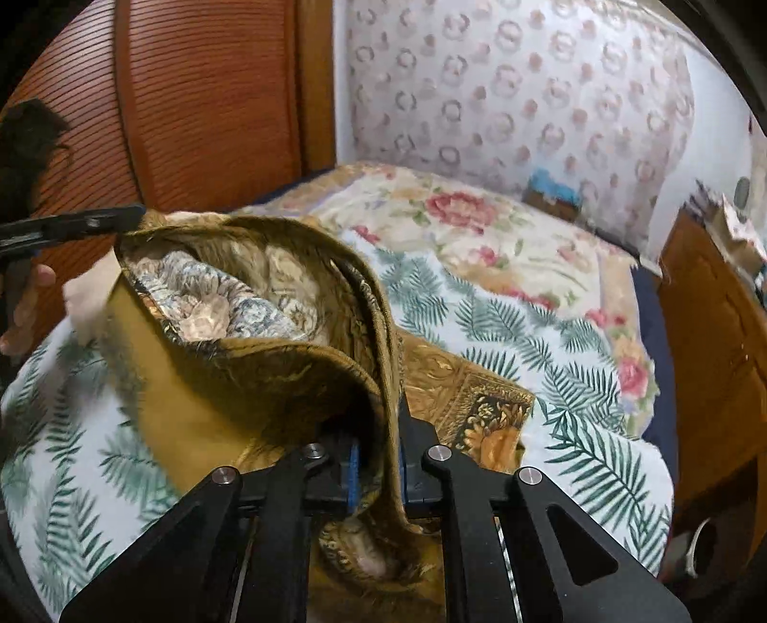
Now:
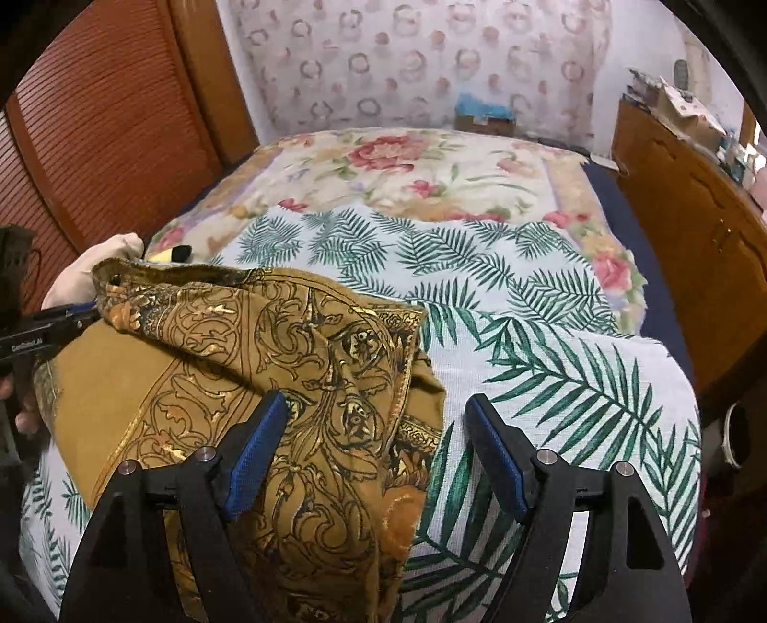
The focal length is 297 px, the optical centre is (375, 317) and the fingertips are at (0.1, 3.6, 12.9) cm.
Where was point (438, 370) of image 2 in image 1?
[522, 434]
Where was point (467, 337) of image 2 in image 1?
[540, 414]
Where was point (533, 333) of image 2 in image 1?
[580, 422]
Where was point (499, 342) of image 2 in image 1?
[559, 423]
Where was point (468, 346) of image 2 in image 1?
[539, 421]
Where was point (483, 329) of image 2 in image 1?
[550, 411]
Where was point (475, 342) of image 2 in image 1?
[544, 419]
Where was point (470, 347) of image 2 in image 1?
[541, 421]
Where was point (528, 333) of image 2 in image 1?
[577, 421]
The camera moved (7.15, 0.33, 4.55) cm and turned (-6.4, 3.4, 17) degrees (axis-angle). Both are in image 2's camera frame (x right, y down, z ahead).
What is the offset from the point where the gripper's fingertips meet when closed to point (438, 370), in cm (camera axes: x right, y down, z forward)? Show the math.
In image 1: (522, 434)
Lens distortion: too large to triangulate
Estimated depth ~ 13.6 cm
Right of the camera = (x - centre x) * depth / focal length = (438 - 375) * 13.6 / 297 = 2.9 cm
Down from the camera = (y - centre y) * depth / focal length = (370 - 317) * 13.6 / 297 = 2.4 cm
Offset = (right, down, depth) - fingertips = (2.9, 2.4, 13.6) - (0.1, 3.6, 12.9) = (2.8, -1.2, 0.7) cm
Between the fingers? maybe
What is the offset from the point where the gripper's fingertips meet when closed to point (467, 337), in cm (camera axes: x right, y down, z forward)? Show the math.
In image 1: (540, 414)
Lens distortion: too large to triangulate
Estimated depth ~ 14.4 cm
Right of the camera = (x - centre x) * depth / focal length = (467 - 375) * 14.4 / 297 = 4.5 cm
Down from the camera = (y - centre y) * depth / focal length = (337 - 317) * 14.4 / 297 = 1.0 cm
Offset = (right, down, depth) - fingertips = (4.5, 1.0, 14.4) - (0.1, 3.6, 12.9) = (4.4, -2.6, 1.5) cm
Between the fingers? no
